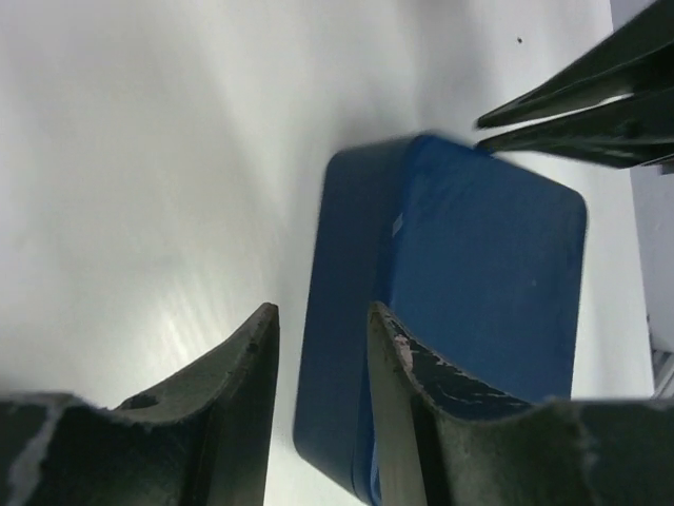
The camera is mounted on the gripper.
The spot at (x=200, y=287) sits 0.211 meters from the camera.
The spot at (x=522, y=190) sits 0.255 meters from the camera.
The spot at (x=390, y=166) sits 0.215 meters from the camera.
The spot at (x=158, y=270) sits 0.199 meters from the camera.
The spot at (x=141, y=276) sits 0.195 meters from the camera.
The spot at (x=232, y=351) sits 0.100 meters from the camera.
